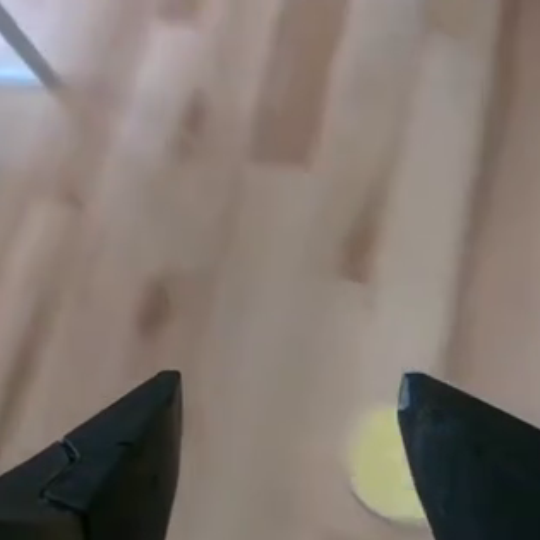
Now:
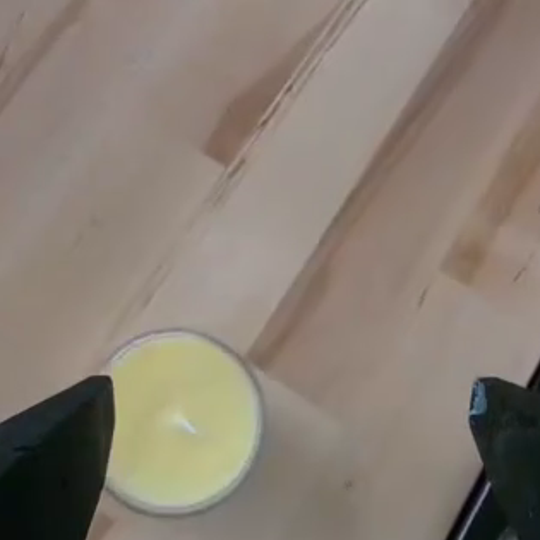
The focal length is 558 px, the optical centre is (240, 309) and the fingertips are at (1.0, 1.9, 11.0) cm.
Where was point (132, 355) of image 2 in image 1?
[359, 430]
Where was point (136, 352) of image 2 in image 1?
[357, 430]
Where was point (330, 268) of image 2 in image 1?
[466, 316]
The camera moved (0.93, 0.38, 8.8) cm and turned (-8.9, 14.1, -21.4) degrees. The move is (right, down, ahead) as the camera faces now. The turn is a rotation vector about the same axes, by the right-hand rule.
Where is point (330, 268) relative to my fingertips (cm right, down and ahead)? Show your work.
Match in image 1: (466, 316)
Lens distortion: small, but the parallax is too slight for a reliable depth
Estimated depth ≈ 21.0 cm
Right of the camera = (x - centre x) * depth / focal length = (330 - 240) * 21.0 / 558 = 3.4 cm
Down from the camera = (y - centre y) * depth / focal length = (268 - 309) * 21.0 / 558 = -1.5 cm
Offset = (right, down, depth) - fingertips = (3.4, -1.5, 21.0) - (1.0, 1.9, 11.0) = (2.4, -3.4, 10.0) cm
Would closing now pinch that exact spot? no
